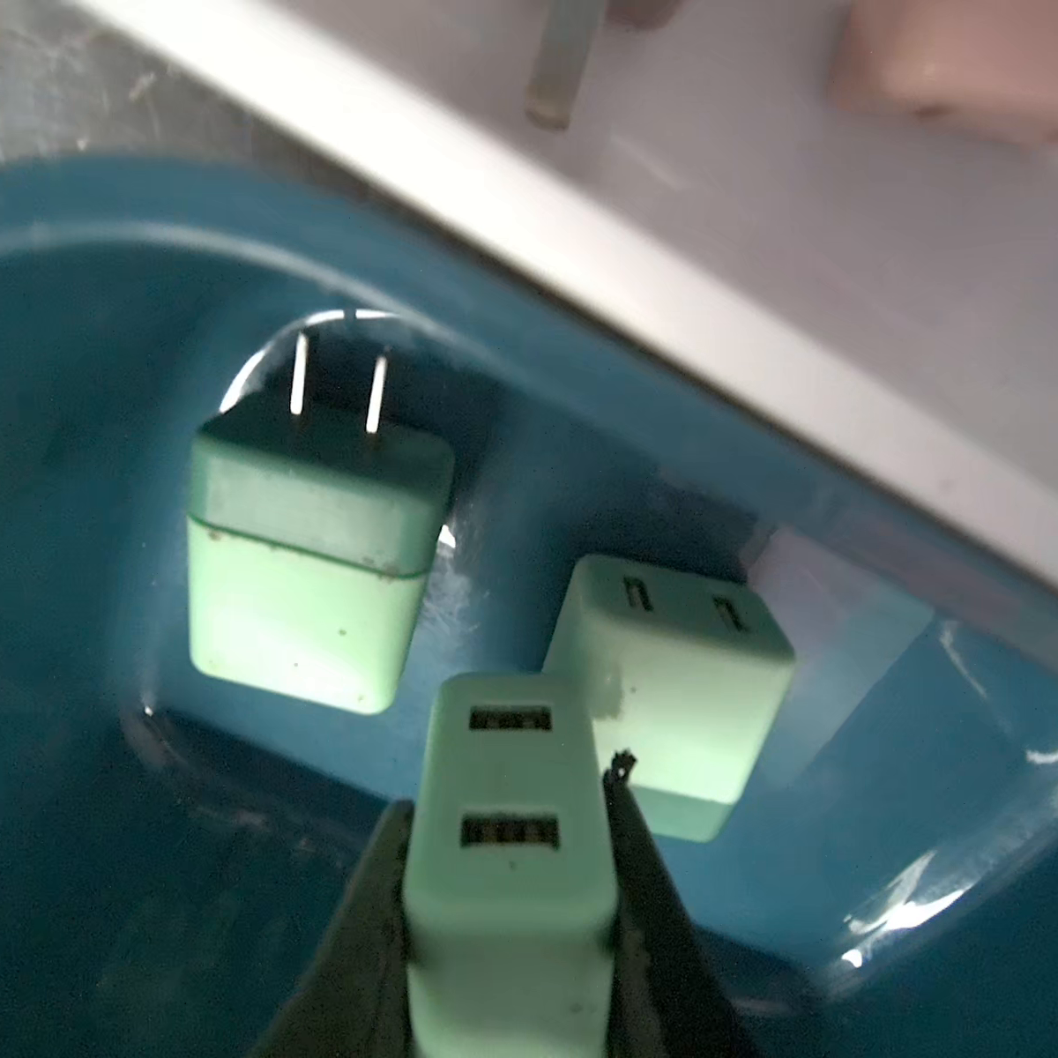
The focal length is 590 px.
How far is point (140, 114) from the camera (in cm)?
10.0
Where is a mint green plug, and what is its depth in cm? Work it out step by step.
Position in the image: (315, 497)
Edges: (267, 689), (337, 409)
Apparent size = √((337 − 267)² + (689 − 409)²) = 289 px
True size ≈ 4.9 cm
Distance = focal length × true size ÷ apparent size = 590 × 4.9 ÷ 289 = 10.0 cm
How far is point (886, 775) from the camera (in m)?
0.150
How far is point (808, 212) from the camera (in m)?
0.097
